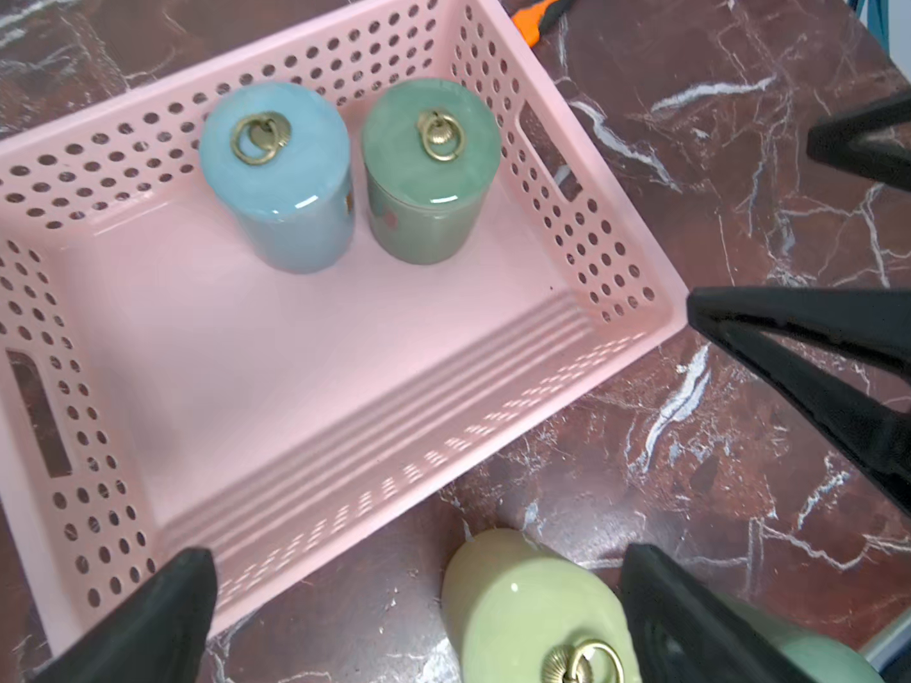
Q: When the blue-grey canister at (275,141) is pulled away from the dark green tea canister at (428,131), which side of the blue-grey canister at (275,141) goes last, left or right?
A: Right.
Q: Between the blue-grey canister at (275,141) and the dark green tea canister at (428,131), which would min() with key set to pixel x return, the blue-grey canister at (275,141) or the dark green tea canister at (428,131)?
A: The blue-grey canister.
